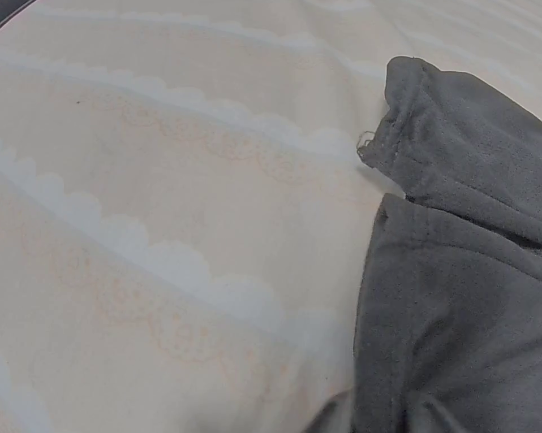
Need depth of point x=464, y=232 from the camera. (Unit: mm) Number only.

90

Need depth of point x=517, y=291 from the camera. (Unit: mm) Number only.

78

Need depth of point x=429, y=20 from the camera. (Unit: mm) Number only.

207

